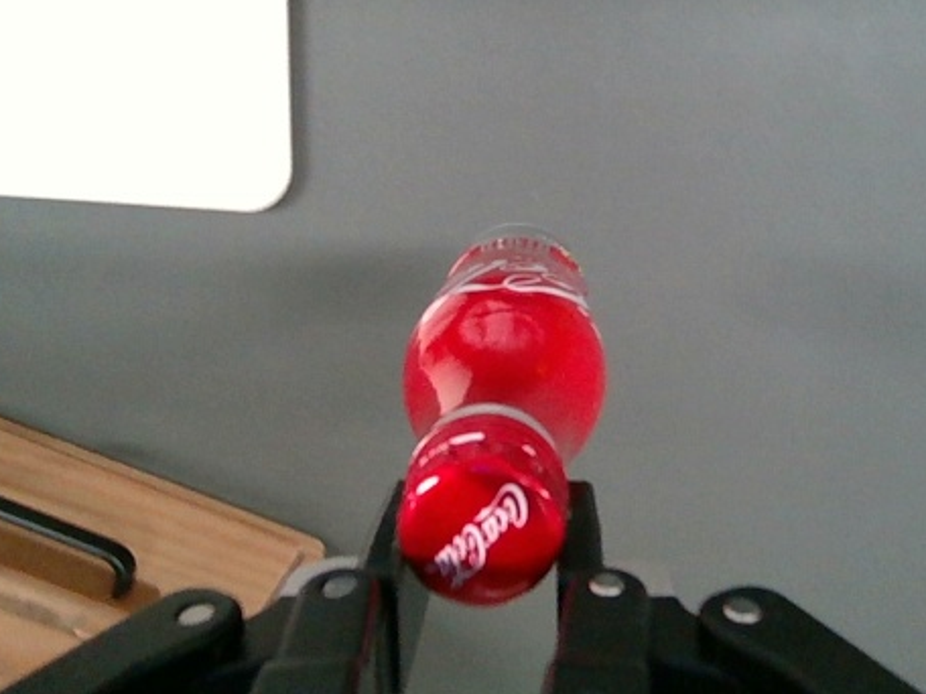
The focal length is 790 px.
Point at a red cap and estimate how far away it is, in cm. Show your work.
Pixel: (484, 508)
Edge pixels: (483, 408), (483, 603)
Size in the image = 603 − 408 = 195 px
Physical size ≈ 3.1 cm
Depth = focal length × physical size / size in the image = 790 × 3.1 / 195 = 12.6 cm
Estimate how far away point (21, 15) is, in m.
0.548
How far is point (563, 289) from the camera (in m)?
0.203
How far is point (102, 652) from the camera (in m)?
0.095
